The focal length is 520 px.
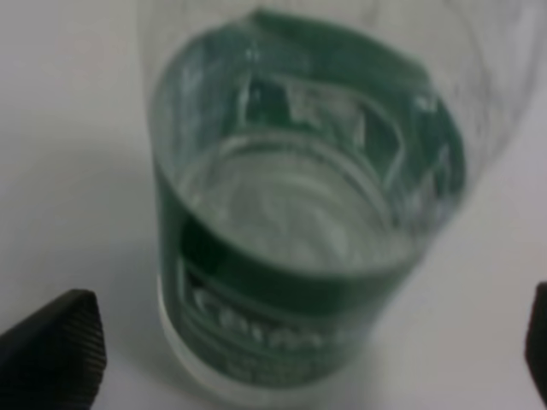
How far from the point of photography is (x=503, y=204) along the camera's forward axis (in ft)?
0.734

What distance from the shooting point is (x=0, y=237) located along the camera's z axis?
0.166m

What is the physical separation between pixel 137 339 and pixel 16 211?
62mm

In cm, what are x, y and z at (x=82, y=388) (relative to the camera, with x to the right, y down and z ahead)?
(-4.1, 3.8, 11.0)

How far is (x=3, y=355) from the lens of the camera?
9.0cm

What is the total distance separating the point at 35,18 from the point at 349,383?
217mm

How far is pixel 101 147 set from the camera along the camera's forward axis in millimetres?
202

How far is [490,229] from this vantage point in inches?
8.40

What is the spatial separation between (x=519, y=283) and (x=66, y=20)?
0.763ft

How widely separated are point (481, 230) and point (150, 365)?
0.139 meters

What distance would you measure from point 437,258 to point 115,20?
19.1cm

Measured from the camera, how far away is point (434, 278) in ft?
0.623

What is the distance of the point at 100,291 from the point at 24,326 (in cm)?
6.1

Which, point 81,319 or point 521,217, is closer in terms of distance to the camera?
point 81,319

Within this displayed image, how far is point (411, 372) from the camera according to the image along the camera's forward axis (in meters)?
0.164

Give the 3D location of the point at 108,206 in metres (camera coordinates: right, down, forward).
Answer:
(-0.060, -0.001, 0.184)

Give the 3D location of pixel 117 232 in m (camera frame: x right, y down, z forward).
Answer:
(-0.055, 0.008, 0.178)

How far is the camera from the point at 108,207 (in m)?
0.184

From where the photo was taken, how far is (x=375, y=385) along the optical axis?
0.159 metres
